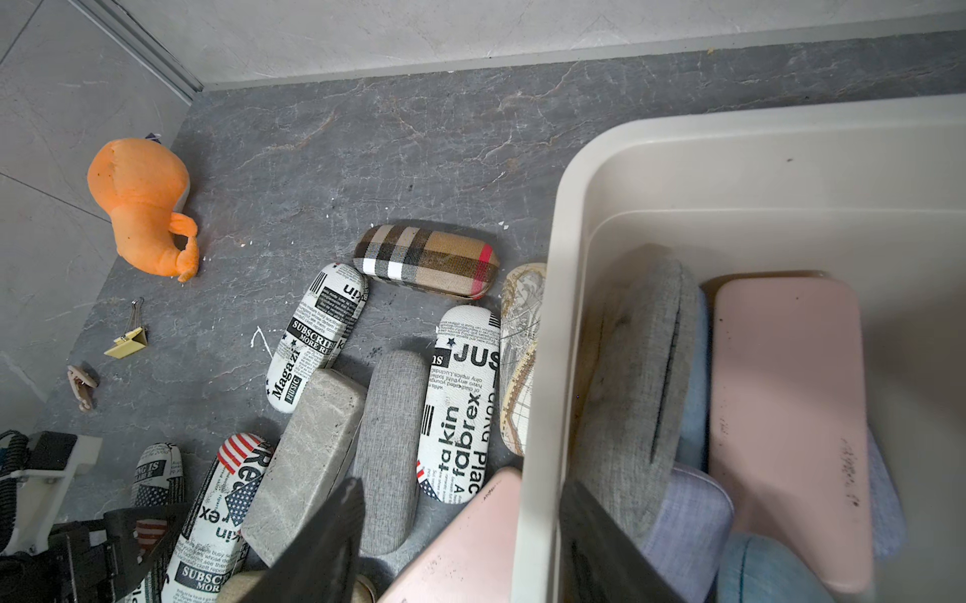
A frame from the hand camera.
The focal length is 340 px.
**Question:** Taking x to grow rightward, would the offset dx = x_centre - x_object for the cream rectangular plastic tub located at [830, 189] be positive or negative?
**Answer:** negative

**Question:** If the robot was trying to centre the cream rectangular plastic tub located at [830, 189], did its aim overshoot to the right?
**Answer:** no

